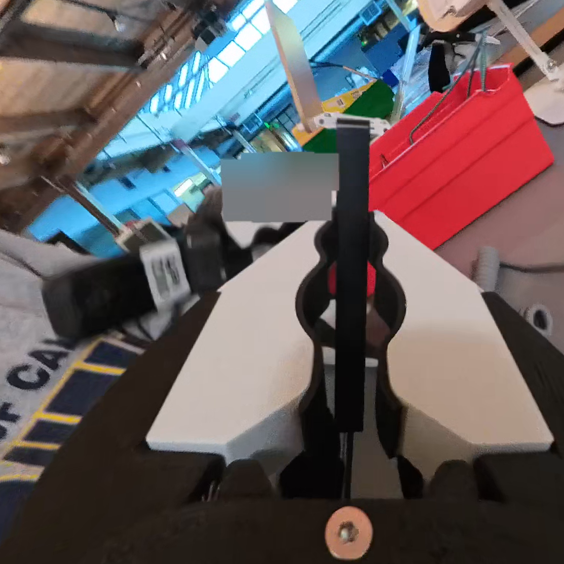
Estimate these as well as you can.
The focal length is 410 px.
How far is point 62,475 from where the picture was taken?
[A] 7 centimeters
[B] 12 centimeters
[A] 7 centimeters
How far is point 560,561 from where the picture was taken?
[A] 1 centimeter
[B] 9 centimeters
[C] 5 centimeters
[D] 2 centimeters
[C] 5 centimeters
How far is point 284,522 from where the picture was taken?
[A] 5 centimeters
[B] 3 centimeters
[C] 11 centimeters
[A] 5 centimeters
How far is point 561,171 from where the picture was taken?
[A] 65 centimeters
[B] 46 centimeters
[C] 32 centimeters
[C] 32 centimeters
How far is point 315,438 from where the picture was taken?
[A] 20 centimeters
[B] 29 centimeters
[A] 20 centimeters
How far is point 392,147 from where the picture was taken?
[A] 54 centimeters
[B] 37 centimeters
[A] 54 centimeters
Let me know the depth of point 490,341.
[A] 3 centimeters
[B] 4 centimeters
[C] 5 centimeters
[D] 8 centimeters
[D] 8 centimeters
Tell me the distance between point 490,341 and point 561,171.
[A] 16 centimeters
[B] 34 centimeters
[B] 34 centimeters
